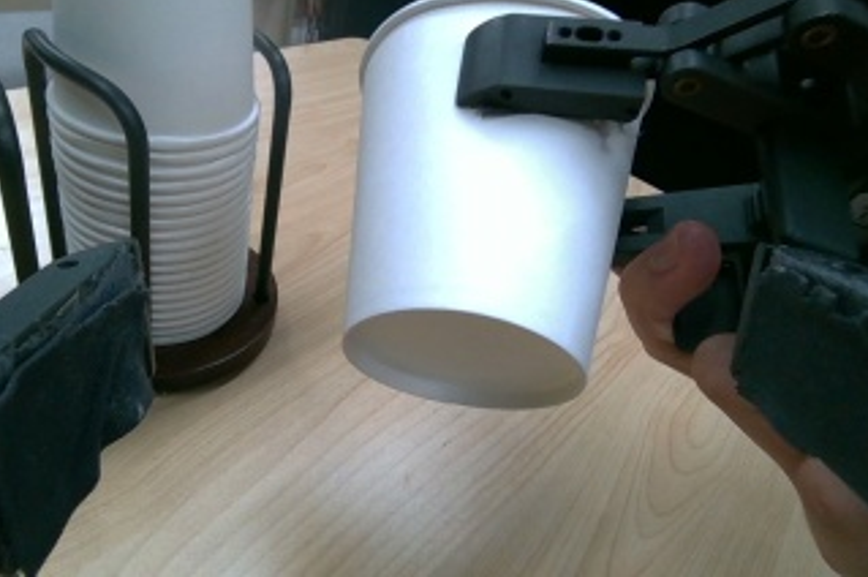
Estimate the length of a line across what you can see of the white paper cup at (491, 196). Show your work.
Real size ≈ 6.1 cm
Endpoints: (357, 187), (623, 205)
Size in pixels = √((623 − 357)² + (205 − 187)²) = 267 px
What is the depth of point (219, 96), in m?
0.202
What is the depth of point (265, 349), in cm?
27.8
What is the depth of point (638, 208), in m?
0.185
